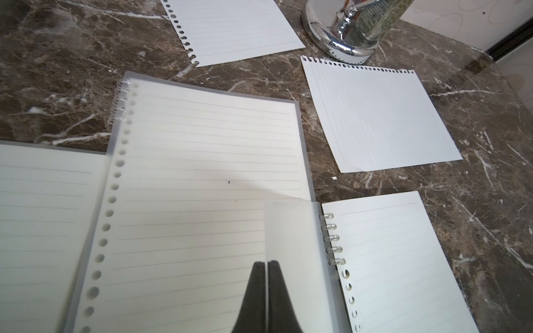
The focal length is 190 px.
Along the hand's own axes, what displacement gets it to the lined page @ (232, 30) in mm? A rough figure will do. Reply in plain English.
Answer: 45mm to the left, 128mm up and 252mm forward in the hand's frame.
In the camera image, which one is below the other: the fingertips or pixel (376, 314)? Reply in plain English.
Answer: In the camera image, pixel (376, 314) is below the fingertips.
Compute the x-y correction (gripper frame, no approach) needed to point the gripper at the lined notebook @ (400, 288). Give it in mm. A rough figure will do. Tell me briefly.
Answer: Go 136mm to the right and 98mm down.
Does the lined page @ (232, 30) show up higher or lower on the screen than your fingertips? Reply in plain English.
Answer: In the photo, the lined page @ (232, 30) appears higher than the fingertips.
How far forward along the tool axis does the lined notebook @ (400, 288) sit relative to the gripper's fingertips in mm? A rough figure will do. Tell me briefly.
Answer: I'd say 52mm.
